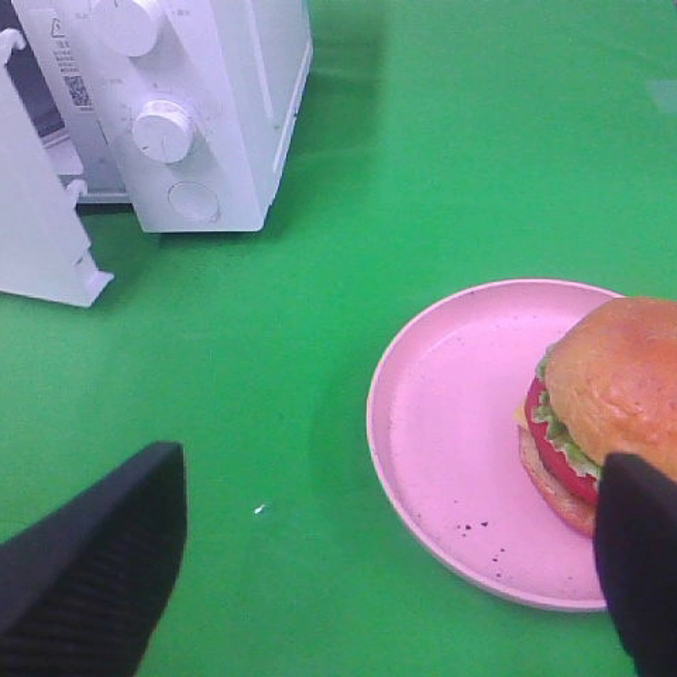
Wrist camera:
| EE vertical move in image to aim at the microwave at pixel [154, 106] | up |
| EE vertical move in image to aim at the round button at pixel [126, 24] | up |
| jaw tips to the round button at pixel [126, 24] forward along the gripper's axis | 33cm |
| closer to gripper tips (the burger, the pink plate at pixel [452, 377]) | the burger |
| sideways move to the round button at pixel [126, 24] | 14cm left |
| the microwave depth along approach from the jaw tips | 36cm |
